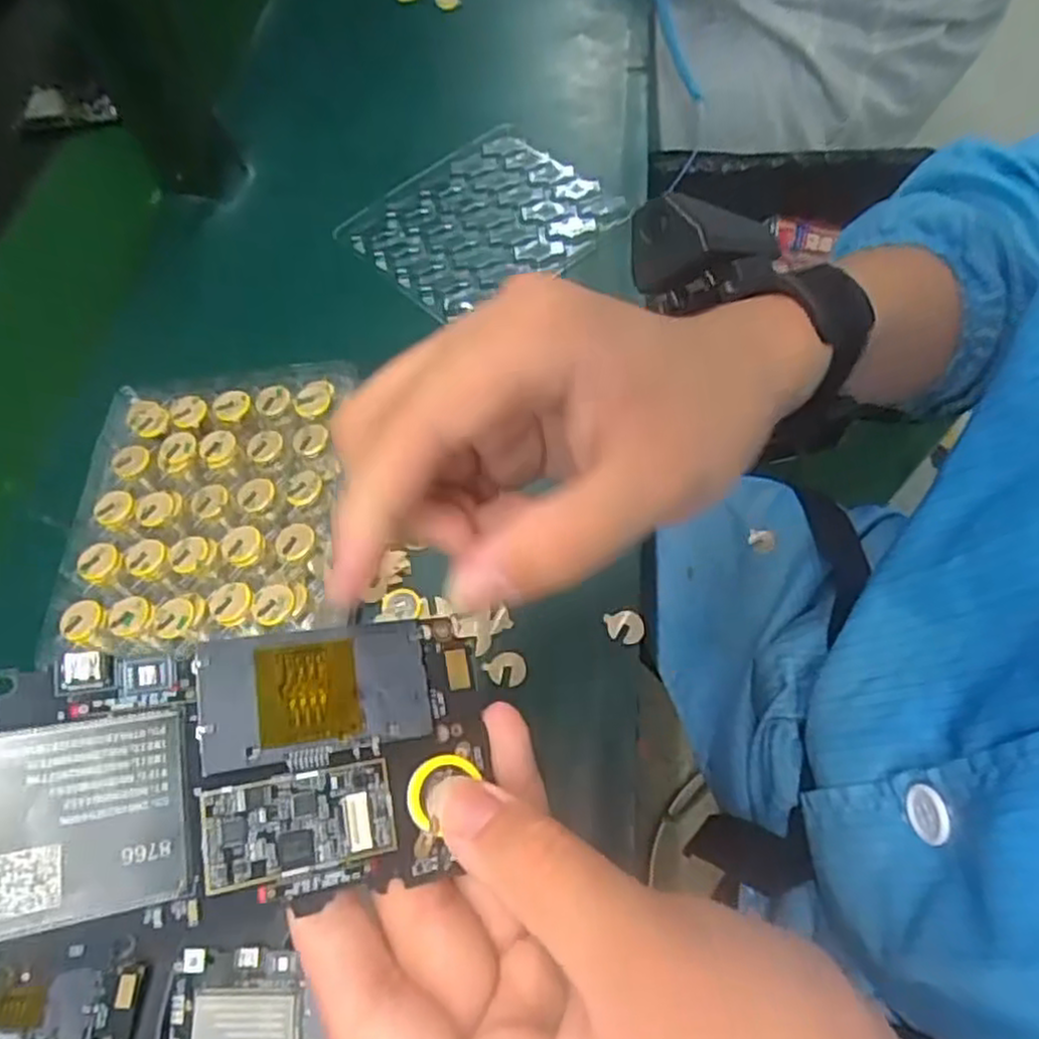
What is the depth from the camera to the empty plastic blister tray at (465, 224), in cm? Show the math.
Edge pixels: (334, 237), (630, 210)
Physical size across the view ≈ 21.0 cm
Size in the image = sqrt((630 - 334)^2 + (237 - 210)^2) = 297 px
Focal length ≈ 740 px
Distance from the camera = focal length * physical size / size in the image = 740 * 21.0 / 297 = 52.3 cm
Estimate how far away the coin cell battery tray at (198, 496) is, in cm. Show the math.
Edge pixels: (41, 659), (353, 372)
Physical size across the view ≈ 22.2 cm
Size in the image = sqrt((353 - 41)^2 + (659 - 372)^2) = 424 px
Distance from the camera = focal length * physical size / size in the image = 740 * 22.2 / 424 = 38.7 cm
